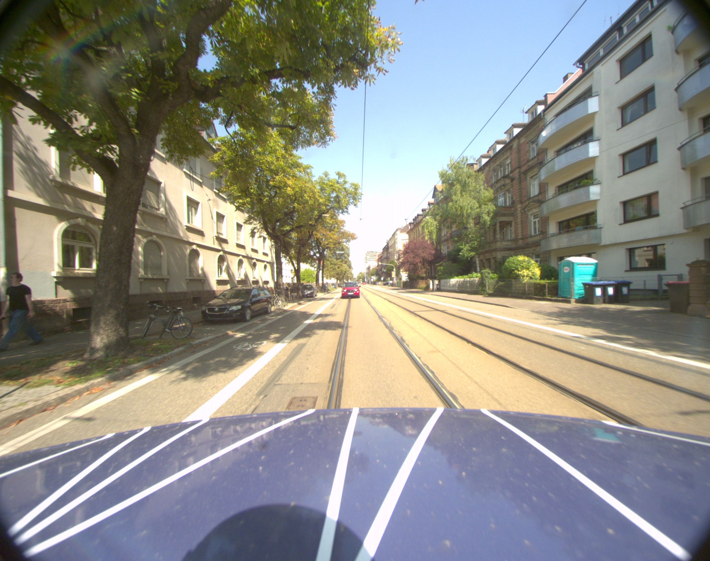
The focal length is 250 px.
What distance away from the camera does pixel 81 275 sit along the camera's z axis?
873 centimetres

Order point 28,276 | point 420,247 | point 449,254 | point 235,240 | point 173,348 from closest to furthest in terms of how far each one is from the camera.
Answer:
point 173,348 → point 28,276 → point 235,240 → point 449,254 → point 420,247

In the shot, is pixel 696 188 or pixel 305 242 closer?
pixel 696 188

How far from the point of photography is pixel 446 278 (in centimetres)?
2930

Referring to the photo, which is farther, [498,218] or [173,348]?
[498,218]

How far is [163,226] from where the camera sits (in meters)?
12.4

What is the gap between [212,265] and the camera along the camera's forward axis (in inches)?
651

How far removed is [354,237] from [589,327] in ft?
97.0

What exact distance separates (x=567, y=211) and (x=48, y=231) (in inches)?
1115

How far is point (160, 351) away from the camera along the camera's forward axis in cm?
626

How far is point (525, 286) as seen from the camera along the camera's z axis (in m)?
16.0

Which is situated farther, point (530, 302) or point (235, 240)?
point (235, 240)

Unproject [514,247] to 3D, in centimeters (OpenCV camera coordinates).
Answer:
(1601, -364, 2518)

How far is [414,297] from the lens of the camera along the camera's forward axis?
2261cm

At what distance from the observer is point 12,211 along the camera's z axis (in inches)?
271

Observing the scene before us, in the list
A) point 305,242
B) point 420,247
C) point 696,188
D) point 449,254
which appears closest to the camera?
point 696,188

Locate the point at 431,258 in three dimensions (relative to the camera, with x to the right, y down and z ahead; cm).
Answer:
(1384, -460, 4586)

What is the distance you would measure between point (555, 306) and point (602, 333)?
6.12 m

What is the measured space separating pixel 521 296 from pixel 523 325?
30.0 ft

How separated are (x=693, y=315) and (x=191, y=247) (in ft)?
70.2

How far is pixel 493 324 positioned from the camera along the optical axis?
8799mm

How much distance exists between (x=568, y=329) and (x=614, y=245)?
13.2 meters

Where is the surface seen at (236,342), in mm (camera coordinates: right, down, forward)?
(-3660, 1805, 7632)
